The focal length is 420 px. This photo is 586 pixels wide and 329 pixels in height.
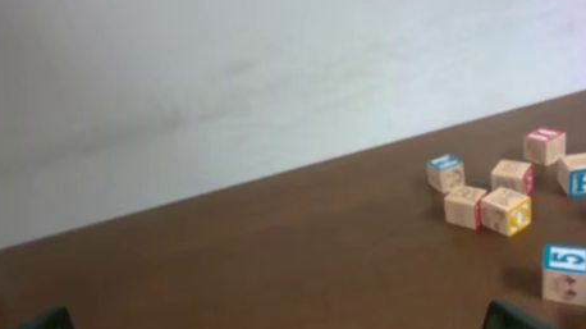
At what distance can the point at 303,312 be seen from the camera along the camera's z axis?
0.366 m

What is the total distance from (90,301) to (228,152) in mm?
276

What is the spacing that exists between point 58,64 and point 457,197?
537mm

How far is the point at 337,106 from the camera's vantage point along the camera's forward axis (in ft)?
2.011

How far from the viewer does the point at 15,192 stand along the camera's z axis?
0.634m

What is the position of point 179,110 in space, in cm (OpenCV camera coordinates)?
(-16.4, -7.7, 59.9)

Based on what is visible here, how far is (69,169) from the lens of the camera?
0.625 meters

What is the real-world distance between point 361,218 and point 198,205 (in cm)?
26.3

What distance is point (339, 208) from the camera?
0.511 m

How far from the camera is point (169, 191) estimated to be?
0.650 metres

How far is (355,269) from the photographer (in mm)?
402

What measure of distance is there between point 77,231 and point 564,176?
2.194 feet

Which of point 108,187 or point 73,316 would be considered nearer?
point 73,316

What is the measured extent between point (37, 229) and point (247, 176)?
14.13 inches

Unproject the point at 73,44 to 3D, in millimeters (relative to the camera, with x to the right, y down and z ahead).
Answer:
(-297, -162, 556)

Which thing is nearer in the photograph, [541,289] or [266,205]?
[541,289]

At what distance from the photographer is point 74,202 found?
0.648m

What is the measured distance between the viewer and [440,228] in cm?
42.3

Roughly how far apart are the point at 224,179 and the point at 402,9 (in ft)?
1.157

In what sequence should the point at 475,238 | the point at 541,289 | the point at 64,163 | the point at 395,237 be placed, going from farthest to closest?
the point at 64,163 → the point at 395,237 → the point at 475,238 → the point at 541,289

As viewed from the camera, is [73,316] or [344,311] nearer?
[344,311]

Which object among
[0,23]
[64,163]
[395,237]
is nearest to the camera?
[395,237]

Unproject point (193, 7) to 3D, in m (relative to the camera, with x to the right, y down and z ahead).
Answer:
(-0.130, -0.206, 0.547)
